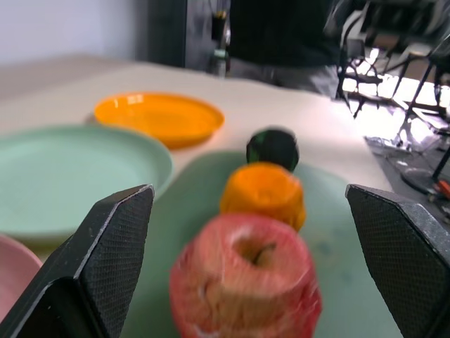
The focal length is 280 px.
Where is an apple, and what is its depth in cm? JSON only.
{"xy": [244, 281], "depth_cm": 12.0}
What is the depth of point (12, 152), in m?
0.285
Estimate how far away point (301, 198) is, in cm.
21.5
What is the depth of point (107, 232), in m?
0.065
